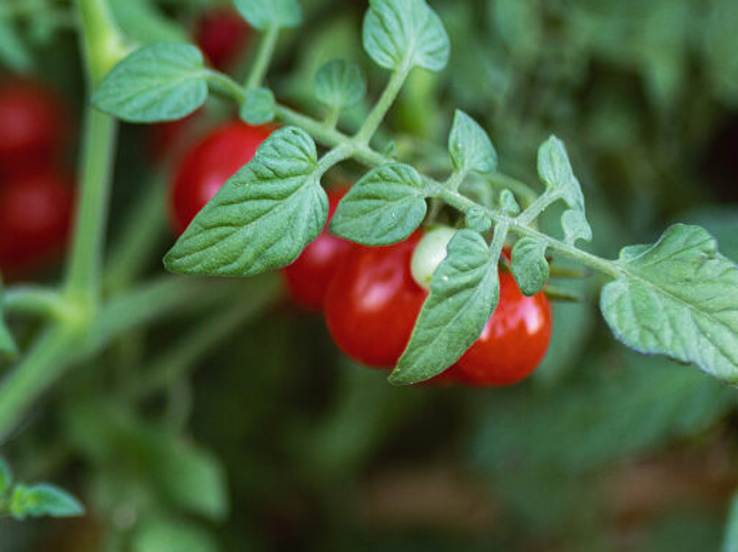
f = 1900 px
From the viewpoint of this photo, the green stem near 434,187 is 13.5 inches away.
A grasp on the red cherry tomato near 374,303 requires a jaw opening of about 0.9 inches.
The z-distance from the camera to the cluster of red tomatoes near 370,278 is 14.9 inches.
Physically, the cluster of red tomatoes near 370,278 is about 3.2 inches in length.
